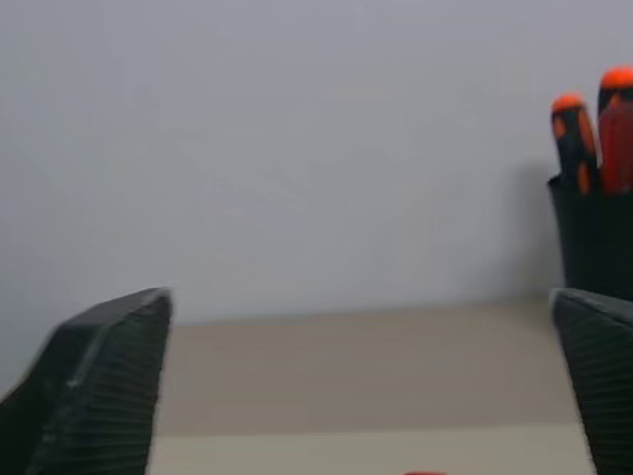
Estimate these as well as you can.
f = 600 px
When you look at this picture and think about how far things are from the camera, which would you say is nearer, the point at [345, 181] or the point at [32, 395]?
the point at [32, 395]
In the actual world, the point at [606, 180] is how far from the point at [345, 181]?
8.2 inches
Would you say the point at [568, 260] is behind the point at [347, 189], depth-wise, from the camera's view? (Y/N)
N
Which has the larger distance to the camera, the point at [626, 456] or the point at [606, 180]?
the point at [606, 180]
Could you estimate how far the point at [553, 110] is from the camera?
17.2 inches
